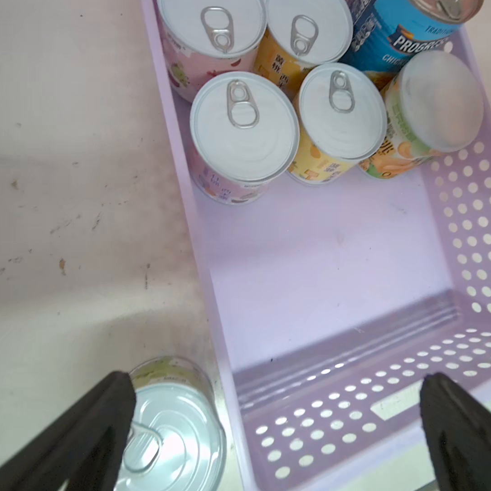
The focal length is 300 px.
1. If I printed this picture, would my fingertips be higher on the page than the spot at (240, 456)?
Yes.
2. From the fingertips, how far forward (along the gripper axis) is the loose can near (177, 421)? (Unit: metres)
It's 0.039 metres.
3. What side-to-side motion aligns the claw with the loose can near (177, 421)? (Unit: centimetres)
Roughly 5.4 centimetres to the left.
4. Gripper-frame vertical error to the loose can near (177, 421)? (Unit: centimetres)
The TCP, moving up or down in the end effector's frame to center on the loose can near (177, 421), needs to go 8.1 centimetres down.
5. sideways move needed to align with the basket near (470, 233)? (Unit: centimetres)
Roughly 18.6 centimetres to the right for the basket near (470, 233).
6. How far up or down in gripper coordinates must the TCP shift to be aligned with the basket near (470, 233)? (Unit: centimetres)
The gripper's vertical error to the basket near (470, 233), expressed in its own frame, is 5.5 centimetres down.
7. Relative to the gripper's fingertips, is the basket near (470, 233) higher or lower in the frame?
In the frame, the basket near (470, 233) appears higher than the gripper's fingertips.
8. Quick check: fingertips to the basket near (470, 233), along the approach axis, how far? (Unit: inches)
It's 7.5 inches.
